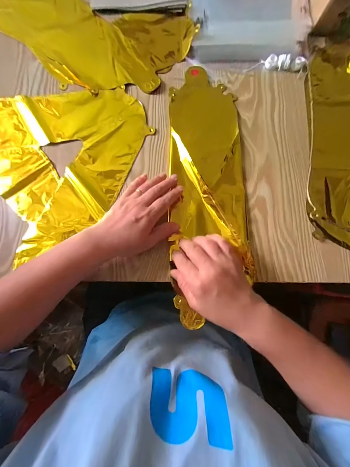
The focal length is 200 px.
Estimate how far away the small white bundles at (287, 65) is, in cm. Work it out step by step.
Endpoints: (262, 62), (307, 66)
True size ≈ 8.7 cm
Apparent size = √((307 - 262)² + (66 - 62)²) = 45 px
Depth = focal length · true size / apparent size = 200 · 8.7 / 45 = 38.7 cm
